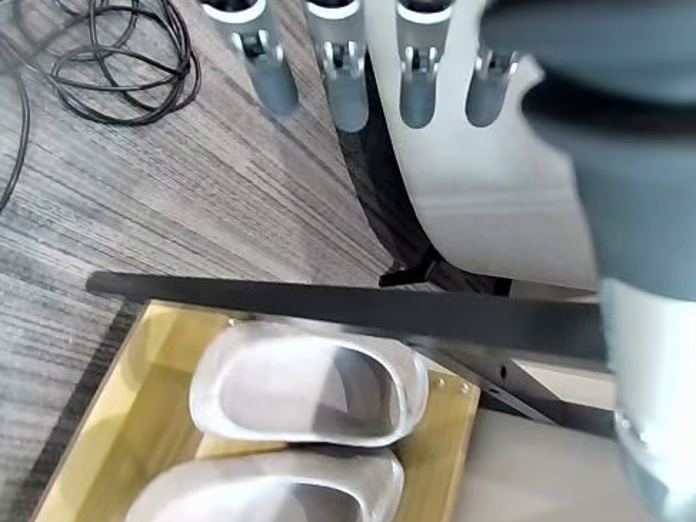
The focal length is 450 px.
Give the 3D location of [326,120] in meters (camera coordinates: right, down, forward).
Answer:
(-0.036, -0.246, 0.799)

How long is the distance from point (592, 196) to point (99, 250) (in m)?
0.572

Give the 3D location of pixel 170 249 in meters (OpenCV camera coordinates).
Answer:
(-0.225, -0.014, 0.602)

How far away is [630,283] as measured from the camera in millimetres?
79

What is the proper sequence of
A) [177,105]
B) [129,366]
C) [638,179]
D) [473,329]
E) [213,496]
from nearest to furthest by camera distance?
1. [638,179]
2. [473,329]
3. [213,496]
4. [129,366]
5. [177,105]

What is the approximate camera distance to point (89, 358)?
53.4 cm

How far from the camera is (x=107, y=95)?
1.805ft

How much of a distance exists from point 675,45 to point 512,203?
0.615 meters

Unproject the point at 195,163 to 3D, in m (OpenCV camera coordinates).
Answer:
(-0.203, -0.130, 0.628)

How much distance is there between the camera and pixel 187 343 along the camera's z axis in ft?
1.639

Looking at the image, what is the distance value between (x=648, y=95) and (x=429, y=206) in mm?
678

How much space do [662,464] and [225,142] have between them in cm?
64.7

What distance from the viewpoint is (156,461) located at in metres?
0.485

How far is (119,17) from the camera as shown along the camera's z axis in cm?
55.9

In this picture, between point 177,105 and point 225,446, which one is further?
point 177,105

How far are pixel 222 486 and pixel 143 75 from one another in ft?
1.627

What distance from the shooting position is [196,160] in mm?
630

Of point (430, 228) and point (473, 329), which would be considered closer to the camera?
point (473, 329)

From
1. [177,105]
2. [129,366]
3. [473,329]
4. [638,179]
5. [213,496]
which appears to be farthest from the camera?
[177,105]

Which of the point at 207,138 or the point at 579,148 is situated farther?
the point at 207,138

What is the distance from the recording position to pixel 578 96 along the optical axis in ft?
0.201

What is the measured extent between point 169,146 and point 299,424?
0.428 metres

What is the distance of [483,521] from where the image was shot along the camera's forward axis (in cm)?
39.4
